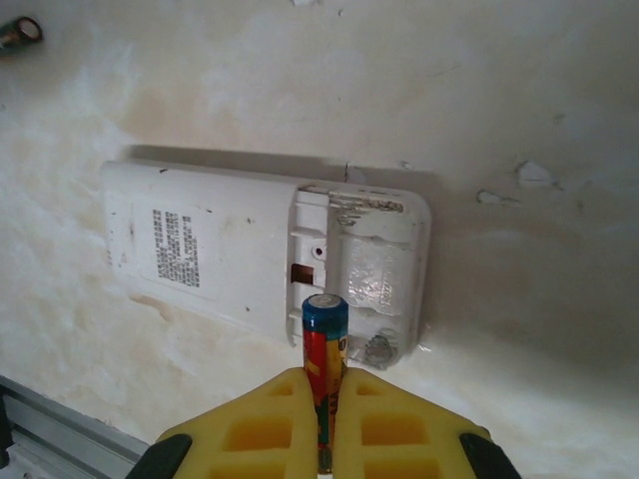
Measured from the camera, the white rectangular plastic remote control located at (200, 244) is 5.1 in away.
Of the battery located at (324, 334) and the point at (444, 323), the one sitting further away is the point at (444, 323).
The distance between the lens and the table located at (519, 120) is 3.7 in.
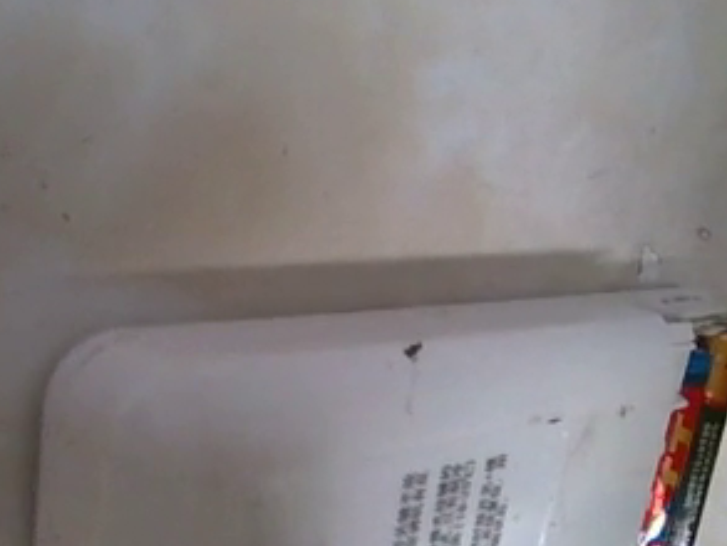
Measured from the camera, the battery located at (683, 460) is 6.3 in away.
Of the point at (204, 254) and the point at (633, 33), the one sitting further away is the point at (633, 33).
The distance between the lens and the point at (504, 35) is 5.3 in.
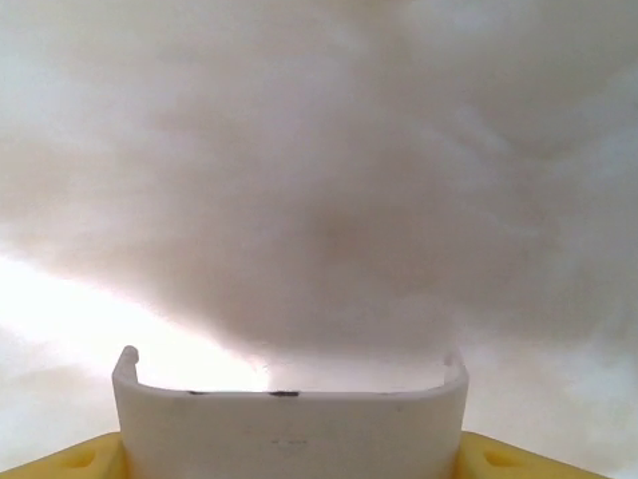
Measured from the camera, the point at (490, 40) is 4.1 in away.
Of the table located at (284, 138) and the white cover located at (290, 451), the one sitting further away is the table.
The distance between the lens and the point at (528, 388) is 4.9 in.
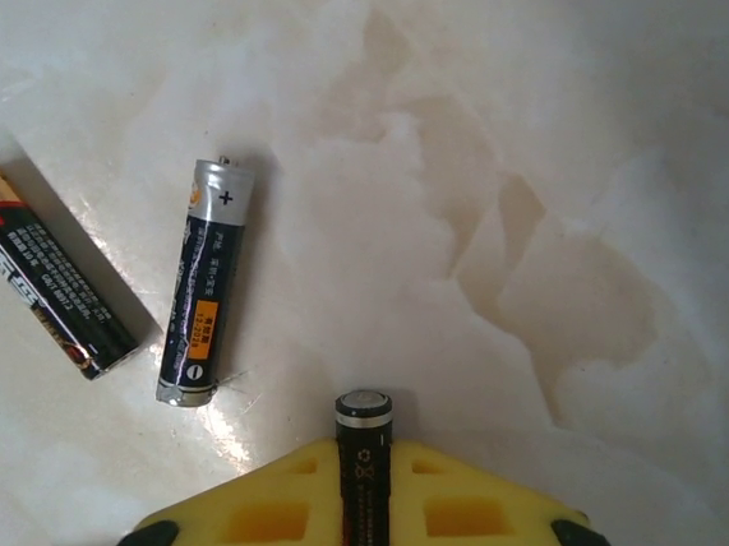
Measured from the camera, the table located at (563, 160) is 3.4 in away.
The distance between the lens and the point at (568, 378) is 3.6 in.
